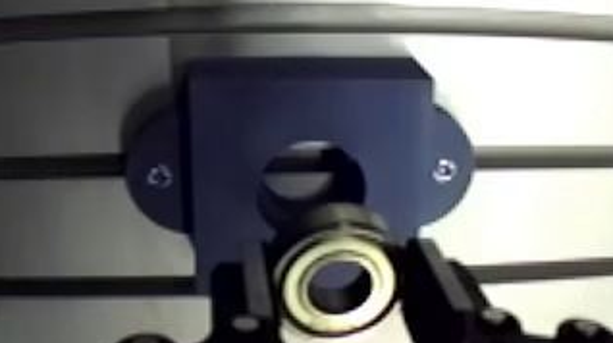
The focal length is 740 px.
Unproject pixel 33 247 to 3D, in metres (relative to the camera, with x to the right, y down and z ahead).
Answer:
(-0.100, 0.028, 0.258)

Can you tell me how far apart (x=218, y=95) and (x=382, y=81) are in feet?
0.162

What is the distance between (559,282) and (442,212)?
0.245 ft

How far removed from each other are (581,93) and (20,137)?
20.1 centimetres

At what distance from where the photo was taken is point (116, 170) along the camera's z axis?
0.254 meters

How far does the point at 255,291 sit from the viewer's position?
0.490ft

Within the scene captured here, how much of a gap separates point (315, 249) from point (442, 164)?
0.094 m

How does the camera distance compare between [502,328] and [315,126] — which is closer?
[502,328]

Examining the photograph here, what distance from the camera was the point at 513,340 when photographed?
5.20 inches

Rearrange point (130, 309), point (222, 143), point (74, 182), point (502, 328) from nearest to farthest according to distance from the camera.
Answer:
point (502, 328) < point (222, 143) < point (74, 182) < point (130, 309)

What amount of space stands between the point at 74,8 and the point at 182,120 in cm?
5.0

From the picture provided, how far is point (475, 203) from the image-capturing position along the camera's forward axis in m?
0.272

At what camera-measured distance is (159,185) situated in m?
0.243

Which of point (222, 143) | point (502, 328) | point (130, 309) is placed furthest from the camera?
point (130, 309)

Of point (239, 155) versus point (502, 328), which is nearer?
point (502, 328)

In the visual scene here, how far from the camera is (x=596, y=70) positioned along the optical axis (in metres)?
0.256

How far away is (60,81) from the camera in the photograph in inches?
9.20

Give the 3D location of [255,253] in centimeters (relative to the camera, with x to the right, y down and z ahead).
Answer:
(-1.2, 1.9, 16.9)

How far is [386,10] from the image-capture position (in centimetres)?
24.3

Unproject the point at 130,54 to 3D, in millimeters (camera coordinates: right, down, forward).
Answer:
(-57, -38, 233)

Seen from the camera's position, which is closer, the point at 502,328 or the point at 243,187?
the point at 502,328

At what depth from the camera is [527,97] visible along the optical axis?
0.844 ft

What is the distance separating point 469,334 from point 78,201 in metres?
0.163
